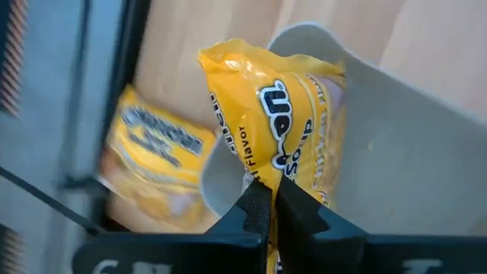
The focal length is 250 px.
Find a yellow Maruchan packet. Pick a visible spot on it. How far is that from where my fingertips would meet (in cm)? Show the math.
Where the fingertips would meet: at (268, 182), depth ≈ 11.0 cm
Yellow Maruchan packet: at (161, 147), depth ≈ 24.3 cm
Forward = object depth - fingertip depth = 24.3 - 11.0 = 13.3 cm
Right of the fingertips ≈ -9.3 cm
Down from the fingertips ≈ -1.1 cm
Distance = √(forward² + right² + down²) = √(13.3² + (-9.3)² + (-1.1)²) = 16.3 cm
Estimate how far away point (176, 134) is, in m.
0.240
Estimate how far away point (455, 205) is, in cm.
19.2
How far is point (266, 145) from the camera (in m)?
0.091
